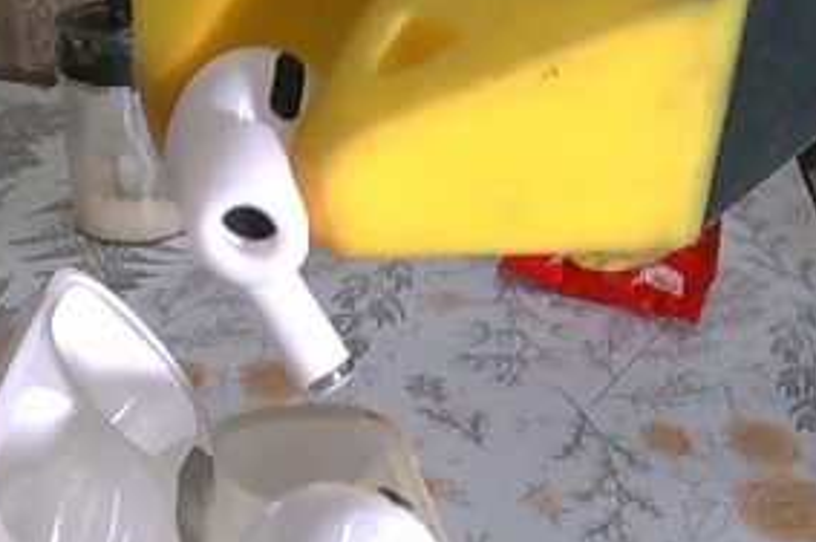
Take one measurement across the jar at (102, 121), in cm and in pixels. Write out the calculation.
Actual size ≈ 11.7 cm
Opposite edges: (72, 6), (134, 240)
Size in the image = √((134 − 72)² + (240 − 6)²) = 242 px
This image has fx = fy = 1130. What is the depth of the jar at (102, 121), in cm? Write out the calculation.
Distance = focal length × actual size ÷ size in the image = 1130 × 11.7 ÷ 242 = 54.6 cm
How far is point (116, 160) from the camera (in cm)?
55.9
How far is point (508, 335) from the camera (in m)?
0.513
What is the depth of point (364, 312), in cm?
52.7
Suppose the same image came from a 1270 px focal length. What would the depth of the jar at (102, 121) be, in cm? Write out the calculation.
Distance = focal length × actual size ÷ size in the image = 1270 × 11.7 ÷ 242 = 61.4 cm
